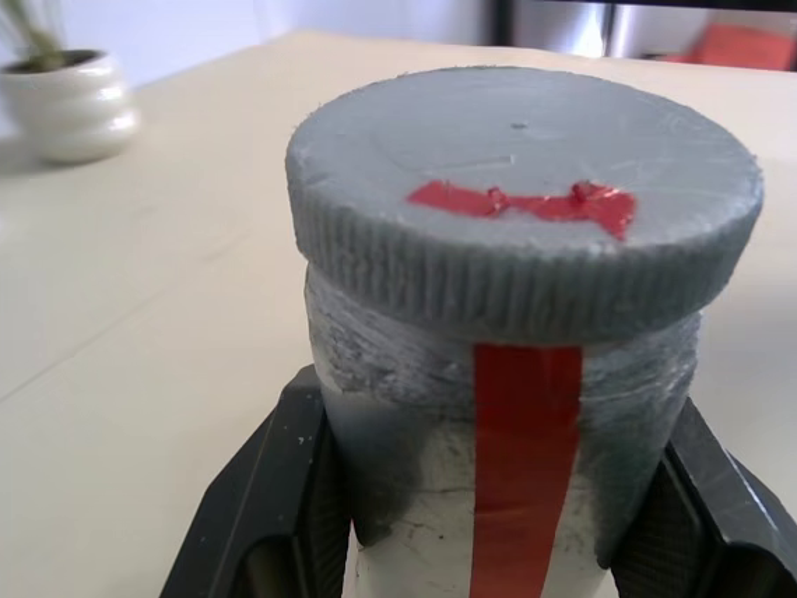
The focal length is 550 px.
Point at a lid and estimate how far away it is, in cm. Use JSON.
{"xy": [523, 196], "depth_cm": 5.4}
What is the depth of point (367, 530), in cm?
7.4
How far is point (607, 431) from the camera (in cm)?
5.6
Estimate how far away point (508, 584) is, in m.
0.068
